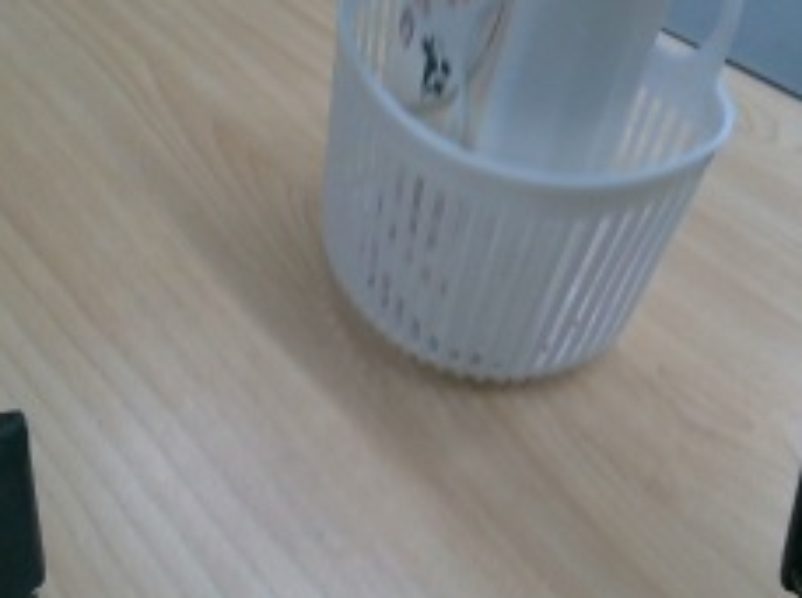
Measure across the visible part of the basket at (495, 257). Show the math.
Physical span ≈ 10.5 cm
Edges: (328, 159), (681, 216)
Span in the image = √((681 − 328)² + (216 − 159)²) = 358 px
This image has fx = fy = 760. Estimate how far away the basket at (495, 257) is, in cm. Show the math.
Distance = focal length × physical span / span in the image = 760 × 10.5 / 358 = 22.3 cm
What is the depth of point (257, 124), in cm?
35.2
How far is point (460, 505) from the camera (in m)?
0.23
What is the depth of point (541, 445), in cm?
24.7
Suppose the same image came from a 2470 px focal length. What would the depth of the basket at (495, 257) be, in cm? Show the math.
Distance = focal length × physical span / span in the image = 2470 × 10.5 / 358 = 72.4 cm
